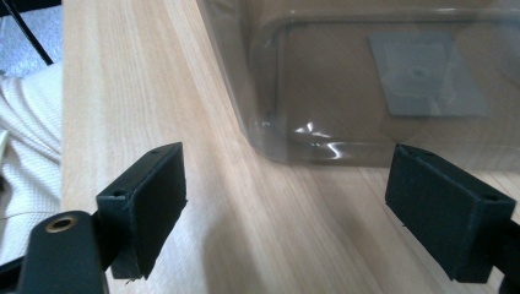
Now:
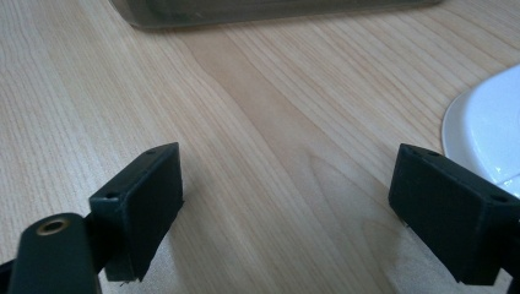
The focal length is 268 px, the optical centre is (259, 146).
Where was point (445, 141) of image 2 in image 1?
out of view
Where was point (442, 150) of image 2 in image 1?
out of view
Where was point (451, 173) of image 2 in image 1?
on the gripper
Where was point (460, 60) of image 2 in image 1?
out of view
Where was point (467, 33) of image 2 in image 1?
out of view
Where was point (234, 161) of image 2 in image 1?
out of view
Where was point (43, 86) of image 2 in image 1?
hidden
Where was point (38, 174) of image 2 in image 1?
out of view
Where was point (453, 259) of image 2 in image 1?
on the gripper
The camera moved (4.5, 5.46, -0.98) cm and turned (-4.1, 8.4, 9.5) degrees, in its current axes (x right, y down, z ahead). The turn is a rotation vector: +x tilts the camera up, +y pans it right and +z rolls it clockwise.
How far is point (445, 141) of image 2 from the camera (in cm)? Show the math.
Same point in image 1: out of view, so can't triangulate
Depth by eye ≈ 11.0 cm
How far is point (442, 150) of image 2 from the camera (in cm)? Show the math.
Same point in image 1: out of view, so can't triangulate
Depth by eye ≈ 11.0 cm
